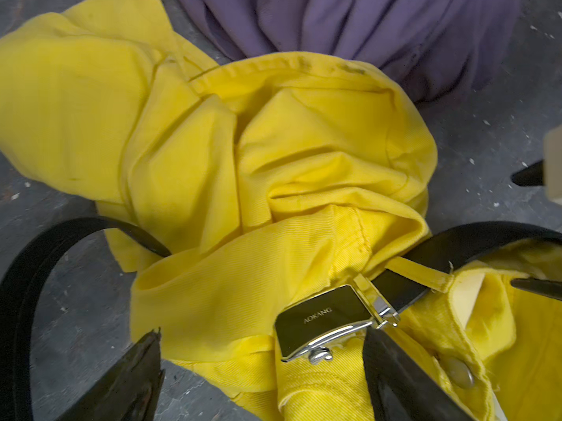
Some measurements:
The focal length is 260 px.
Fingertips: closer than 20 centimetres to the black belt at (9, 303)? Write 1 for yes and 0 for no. 0
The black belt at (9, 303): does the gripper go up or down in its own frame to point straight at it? down
